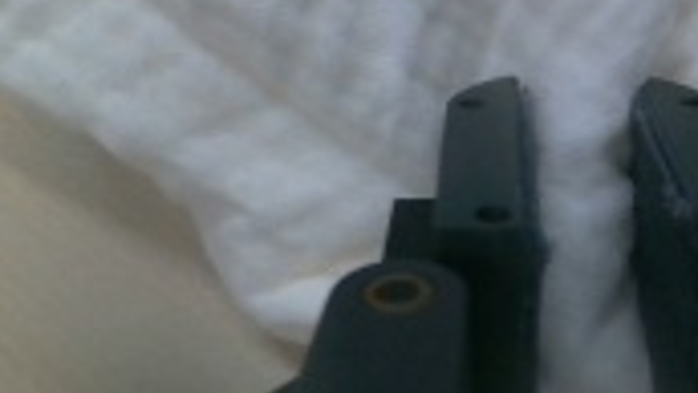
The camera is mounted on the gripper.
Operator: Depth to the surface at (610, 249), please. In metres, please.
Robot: Looks like 0.090 m.
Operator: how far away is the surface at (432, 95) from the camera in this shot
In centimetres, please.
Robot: 9.9 cm.
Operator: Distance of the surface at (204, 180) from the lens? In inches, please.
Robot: Its depth is about 3.9 in.
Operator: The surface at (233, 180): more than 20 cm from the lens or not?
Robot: no
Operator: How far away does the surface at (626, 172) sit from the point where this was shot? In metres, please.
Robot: That's 0.093 m.
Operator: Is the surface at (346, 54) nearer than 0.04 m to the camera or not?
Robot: no
